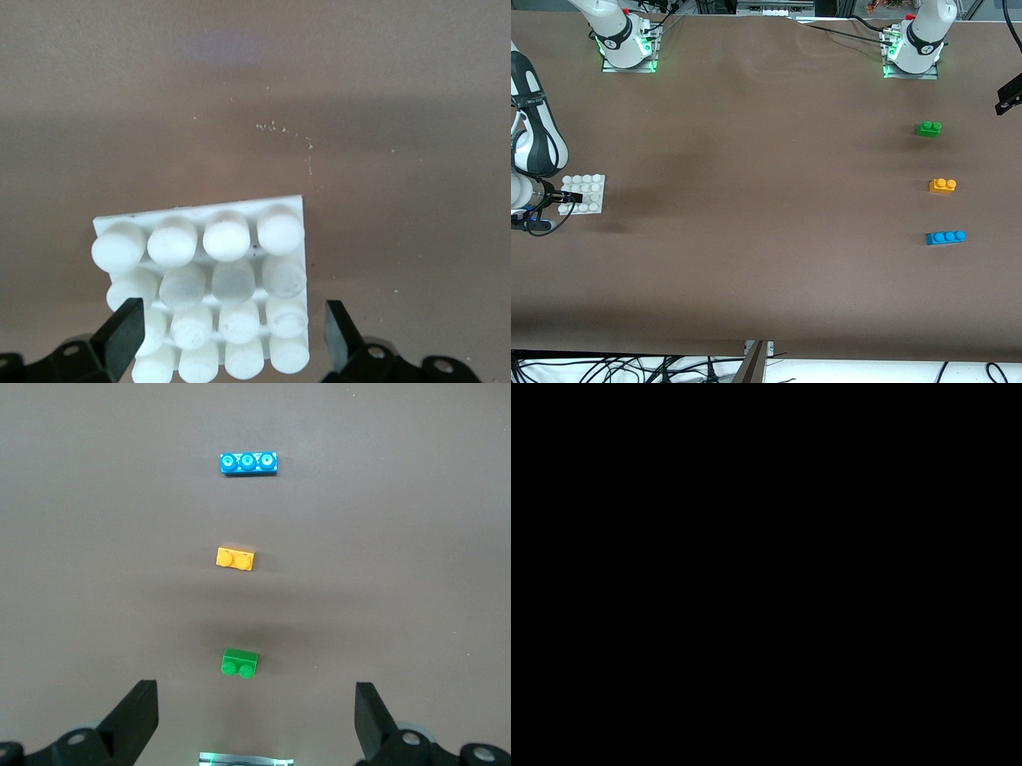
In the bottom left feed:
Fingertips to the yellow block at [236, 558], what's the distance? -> 423 mm
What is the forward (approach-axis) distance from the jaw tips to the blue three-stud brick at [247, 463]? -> 402 mm
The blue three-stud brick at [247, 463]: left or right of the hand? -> left
